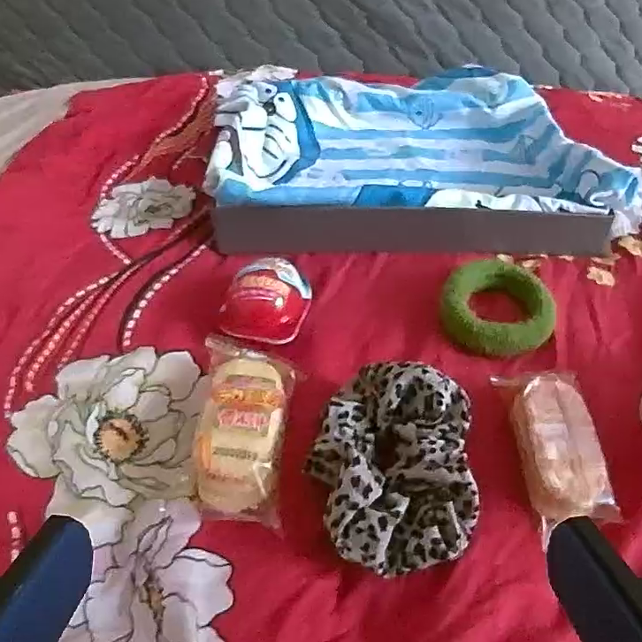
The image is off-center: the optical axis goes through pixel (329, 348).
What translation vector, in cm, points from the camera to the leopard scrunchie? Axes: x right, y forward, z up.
(3.2, 24.9, -4.9)
